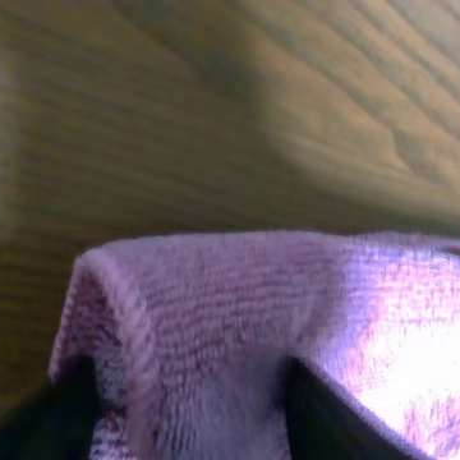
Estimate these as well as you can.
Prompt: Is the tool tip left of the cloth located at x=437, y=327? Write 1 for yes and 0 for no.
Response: 1

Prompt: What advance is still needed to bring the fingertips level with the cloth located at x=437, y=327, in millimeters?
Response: 33 millimeters

